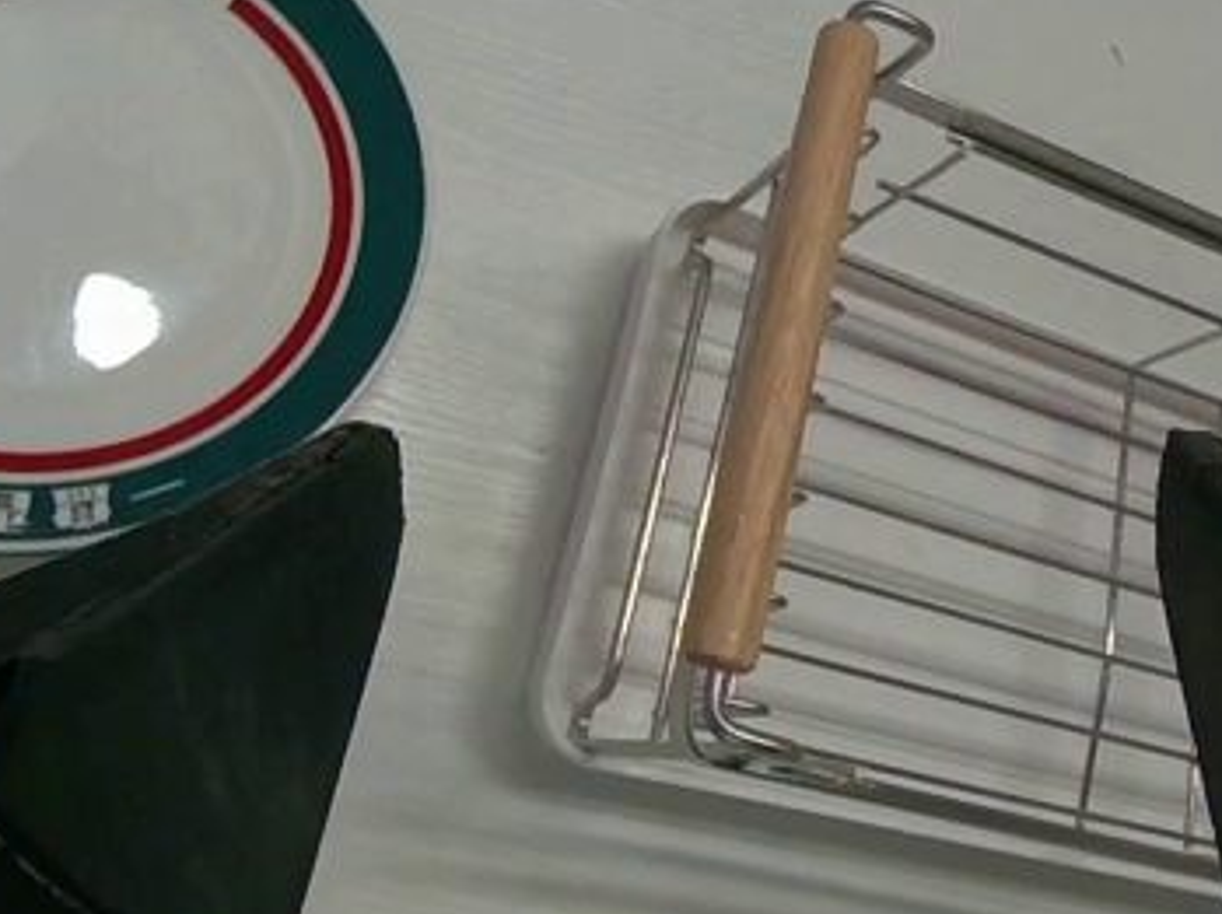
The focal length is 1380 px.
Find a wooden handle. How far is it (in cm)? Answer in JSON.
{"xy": [758, 464], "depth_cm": 27.2}
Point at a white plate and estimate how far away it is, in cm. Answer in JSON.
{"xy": [82, 201], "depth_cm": 38.4}
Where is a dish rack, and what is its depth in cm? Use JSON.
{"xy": [859, 586], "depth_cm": 43.1}
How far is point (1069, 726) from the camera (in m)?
0.477
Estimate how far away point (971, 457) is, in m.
0.494
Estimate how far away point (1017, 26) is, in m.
0.571
